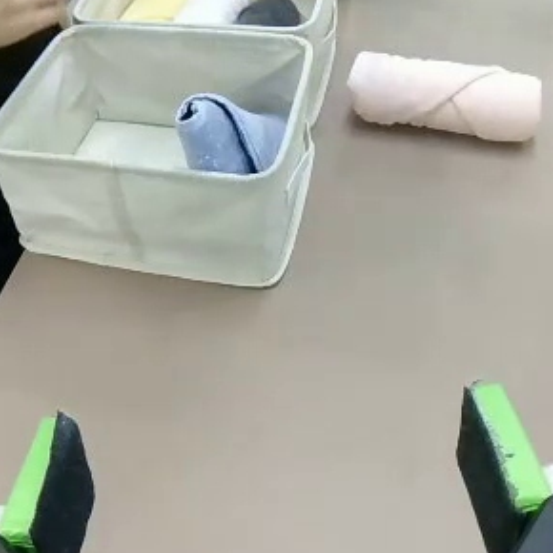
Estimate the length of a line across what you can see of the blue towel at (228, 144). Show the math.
Physical size ≈ 6.0 cm
Edges: (226, 173), (233, 103)
Size in the image = sqrt((233 - 226)^2 + (173 - 103)^2) = 70 px
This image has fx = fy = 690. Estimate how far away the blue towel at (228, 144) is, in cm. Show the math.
Distance from the camera = focal length * physical size / size in the image = 690 * 6.0 / 70 = 59.1 cm
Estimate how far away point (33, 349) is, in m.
0.62
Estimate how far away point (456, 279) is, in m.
0.63
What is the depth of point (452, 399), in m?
0.55
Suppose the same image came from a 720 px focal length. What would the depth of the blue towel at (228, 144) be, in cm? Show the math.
Distance from the camera = focal length * physical size / size in the image = 720 * 6.0 / 70 = 61.7 cm
